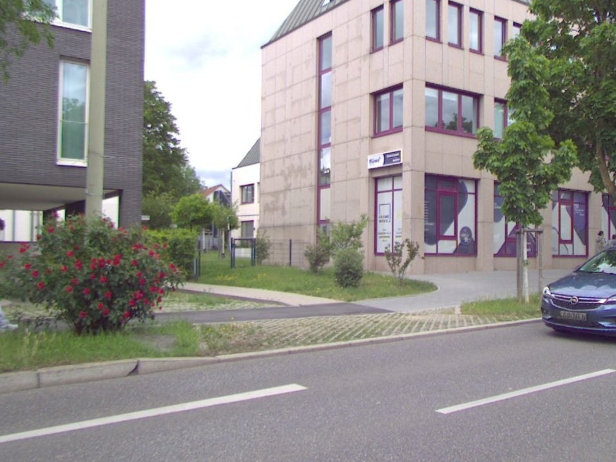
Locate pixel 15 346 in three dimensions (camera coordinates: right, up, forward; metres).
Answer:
(-3.20, -1.22, 7.28)

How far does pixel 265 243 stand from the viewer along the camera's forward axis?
96.6 feet

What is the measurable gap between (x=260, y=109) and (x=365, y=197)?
10.3 metres

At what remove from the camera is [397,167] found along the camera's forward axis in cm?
2400

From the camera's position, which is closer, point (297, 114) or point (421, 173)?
point (421, 173)

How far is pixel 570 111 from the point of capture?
18557mm

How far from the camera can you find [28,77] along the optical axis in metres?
16.5

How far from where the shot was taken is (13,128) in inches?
638

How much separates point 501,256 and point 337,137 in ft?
27.4

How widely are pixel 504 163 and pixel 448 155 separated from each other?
998 centimetres

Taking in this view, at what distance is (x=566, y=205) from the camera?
28.3 metres

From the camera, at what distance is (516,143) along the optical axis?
46.0 ft

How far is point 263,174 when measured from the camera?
33.0 meters

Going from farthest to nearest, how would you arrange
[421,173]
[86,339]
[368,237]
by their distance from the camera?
[368,237] → [421,173] → [86,339]

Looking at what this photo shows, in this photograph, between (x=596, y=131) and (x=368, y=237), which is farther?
(x=368, y=237)

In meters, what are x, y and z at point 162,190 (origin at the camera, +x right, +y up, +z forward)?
(-12.93, 3.48, 58.19)

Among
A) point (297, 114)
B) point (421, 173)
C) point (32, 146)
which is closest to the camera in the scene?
point (32, 146)

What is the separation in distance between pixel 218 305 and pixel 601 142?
1152cm

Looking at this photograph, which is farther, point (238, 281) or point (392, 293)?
point (238, 281)

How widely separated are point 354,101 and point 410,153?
4.37 m

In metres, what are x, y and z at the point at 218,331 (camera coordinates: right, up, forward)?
(-1.33, -1.45, 9.74)

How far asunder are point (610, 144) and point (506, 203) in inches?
198

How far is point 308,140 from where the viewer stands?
29292 mm
